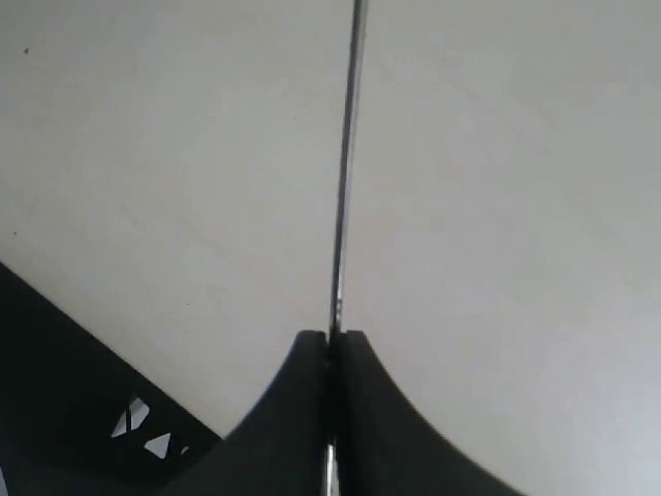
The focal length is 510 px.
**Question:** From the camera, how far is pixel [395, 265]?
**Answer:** 9.4 in

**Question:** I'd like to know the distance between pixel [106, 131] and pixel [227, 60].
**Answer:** 2.5 in

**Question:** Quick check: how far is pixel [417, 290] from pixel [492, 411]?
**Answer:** 2.9 in

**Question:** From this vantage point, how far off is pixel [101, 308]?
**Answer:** 9.9 in

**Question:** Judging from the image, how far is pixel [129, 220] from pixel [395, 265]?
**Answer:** 5.0 in

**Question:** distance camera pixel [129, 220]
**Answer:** 9.5 in

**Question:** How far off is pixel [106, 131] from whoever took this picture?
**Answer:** 9.1 in

